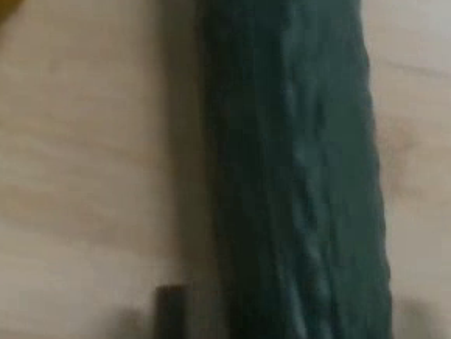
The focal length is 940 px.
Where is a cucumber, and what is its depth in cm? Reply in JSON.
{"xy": [286, 100], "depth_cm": 18.6}
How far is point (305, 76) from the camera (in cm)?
18.8
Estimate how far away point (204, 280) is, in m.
0.218
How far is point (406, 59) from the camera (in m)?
0.241
